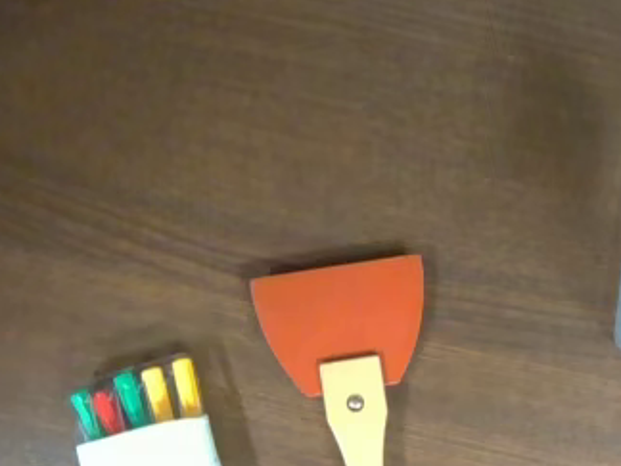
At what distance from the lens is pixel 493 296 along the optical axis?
35.8 cm

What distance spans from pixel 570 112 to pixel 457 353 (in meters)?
0.164

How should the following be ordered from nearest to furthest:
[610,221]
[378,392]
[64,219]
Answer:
[378,392]
[610,221]
[64,219]

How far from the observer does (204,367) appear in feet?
1.202

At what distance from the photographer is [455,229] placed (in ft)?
1.208

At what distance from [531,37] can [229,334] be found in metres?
0.261

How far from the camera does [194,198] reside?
38.7 centimetres

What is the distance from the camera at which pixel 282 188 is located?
1.256 feet

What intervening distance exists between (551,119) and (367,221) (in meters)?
0.129

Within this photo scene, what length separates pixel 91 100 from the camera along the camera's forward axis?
405 millimetres

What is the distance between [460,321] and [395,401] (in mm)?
60

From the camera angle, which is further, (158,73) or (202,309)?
(158,73)

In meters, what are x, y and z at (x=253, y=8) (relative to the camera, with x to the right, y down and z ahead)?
(-0.034, -0.141, 0.408)

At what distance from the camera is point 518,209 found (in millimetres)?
367

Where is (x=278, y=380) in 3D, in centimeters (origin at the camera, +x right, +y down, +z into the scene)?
(-1.8, 8.6, 36.1)

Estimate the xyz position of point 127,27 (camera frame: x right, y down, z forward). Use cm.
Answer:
(-11.4, -12.8, 41.3)

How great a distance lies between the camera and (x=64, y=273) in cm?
38.5

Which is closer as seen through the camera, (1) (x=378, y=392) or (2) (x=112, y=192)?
(1) (x=378, y=392)

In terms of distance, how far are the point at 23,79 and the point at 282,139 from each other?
0.551 ft

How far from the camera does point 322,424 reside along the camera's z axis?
353 millimetres

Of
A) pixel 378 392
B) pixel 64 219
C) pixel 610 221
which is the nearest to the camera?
pixel 378 392

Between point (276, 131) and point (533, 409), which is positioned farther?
point (276, 131)
